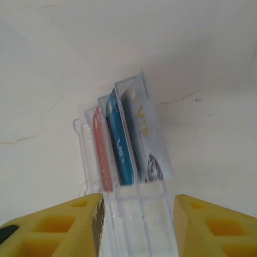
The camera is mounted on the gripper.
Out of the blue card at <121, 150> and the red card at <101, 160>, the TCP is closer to the blue card.
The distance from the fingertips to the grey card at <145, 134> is 8.1 cm.
